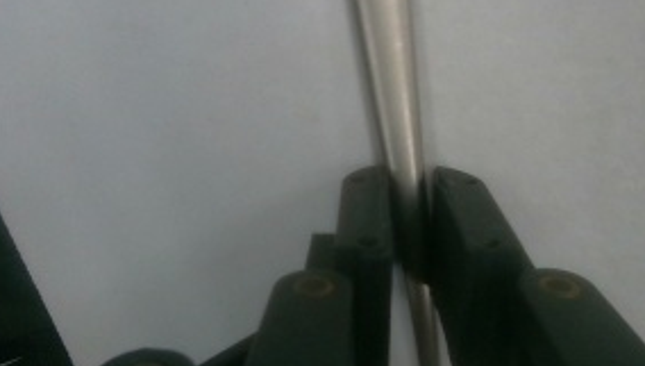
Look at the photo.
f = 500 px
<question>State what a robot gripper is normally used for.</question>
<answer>A robot gripper is normally used for grasping and holding objects.</answer>
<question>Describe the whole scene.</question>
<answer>Two dark gripper fingers are positioned on either side of a slender, shiny metal object. The background is a plain, pale grey surface, and a dark shape is partly visible at the left edge.</answer>
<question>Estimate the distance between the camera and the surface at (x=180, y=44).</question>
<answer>107 millimeters</answer>
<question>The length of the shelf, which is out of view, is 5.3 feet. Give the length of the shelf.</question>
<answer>The shelf is 5.3 feet long.</answer>
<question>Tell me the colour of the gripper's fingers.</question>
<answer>The gripper's fingers are black.</answer>
